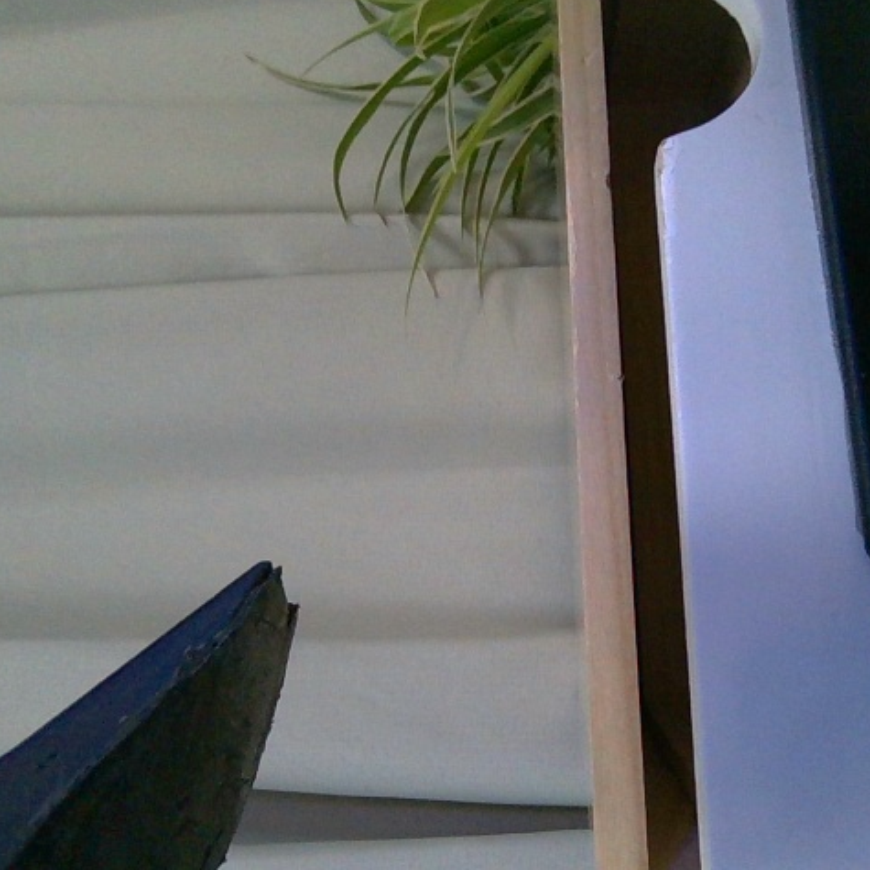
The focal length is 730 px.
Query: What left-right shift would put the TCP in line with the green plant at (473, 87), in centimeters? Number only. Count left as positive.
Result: +3.1
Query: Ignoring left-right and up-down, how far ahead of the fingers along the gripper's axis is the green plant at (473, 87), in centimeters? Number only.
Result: 43.7
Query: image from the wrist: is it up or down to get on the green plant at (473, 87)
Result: up
